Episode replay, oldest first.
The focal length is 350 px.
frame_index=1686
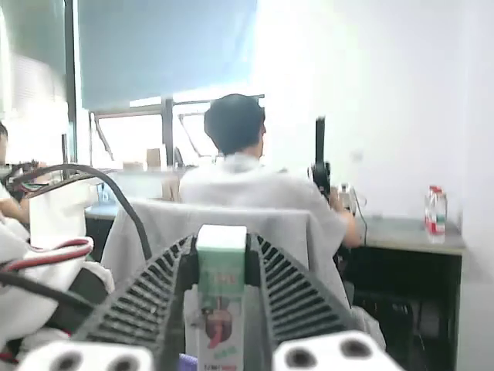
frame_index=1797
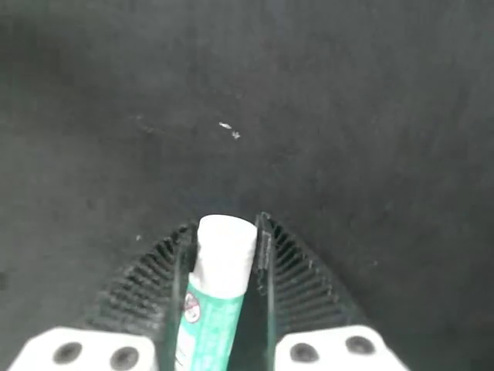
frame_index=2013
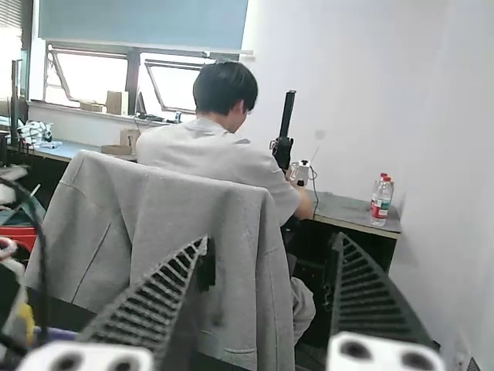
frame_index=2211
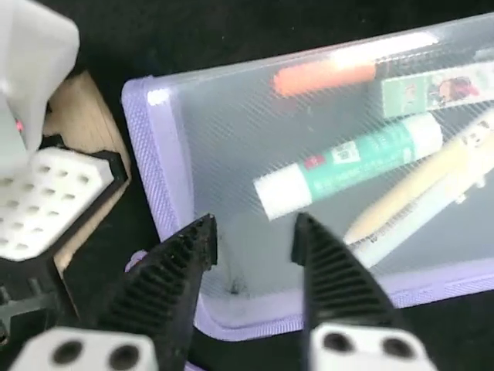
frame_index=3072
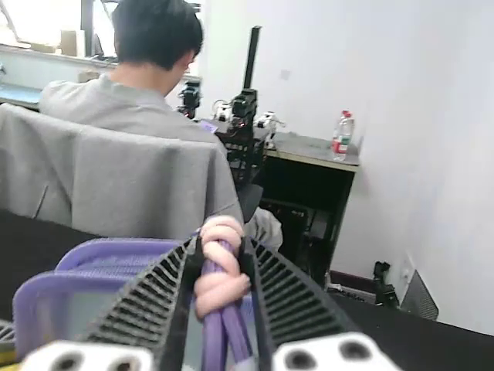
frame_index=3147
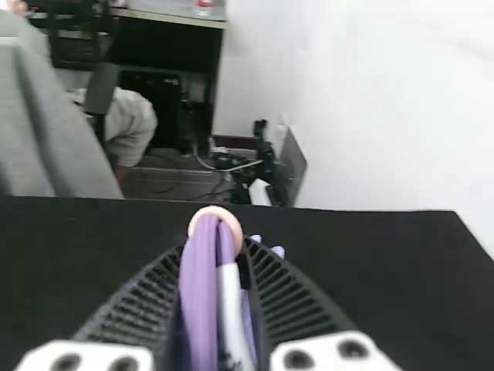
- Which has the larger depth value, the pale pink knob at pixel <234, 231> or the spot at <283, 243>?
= spot at <283, 243>
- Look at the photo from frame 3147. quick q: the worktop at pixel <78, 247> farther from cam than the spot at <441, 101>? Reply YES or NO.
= NO
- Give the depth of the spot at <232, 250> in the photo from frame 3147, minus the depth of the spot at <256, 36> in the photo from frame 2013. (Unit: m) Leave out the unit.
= -1.78
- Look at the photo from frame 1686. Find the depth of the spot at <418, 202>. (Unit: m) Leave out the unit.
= 1.68
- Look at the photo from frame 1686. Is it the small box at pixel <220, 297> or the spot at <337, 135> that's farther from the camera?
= spot at <337, 135>
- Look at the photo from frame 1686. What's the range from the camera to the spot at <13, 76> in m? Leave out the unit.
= 2.43
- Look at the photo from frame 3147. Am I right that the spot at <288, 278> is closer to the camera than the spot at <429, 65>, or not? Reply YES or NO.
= YES
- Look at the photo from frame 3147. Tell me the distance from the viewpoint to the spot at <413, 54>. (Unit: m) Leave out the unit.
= 0.68
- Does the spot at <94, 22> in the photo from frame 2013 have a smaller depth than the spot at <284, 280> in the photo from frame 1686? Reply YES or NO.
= NO
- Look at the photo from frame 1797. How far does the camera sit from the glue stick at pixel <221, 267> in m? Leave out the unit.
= 0.12
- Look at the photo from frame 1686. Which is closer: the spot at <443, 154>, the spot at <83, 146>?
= spot at <443, 154>
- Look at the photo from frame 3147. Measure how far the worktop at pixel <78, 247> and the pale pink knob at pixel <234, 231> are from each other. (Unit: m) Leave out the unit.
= 0.33
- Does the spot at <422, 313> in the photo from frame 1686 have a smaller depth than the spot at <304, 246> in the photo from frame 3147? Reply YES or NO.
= NO
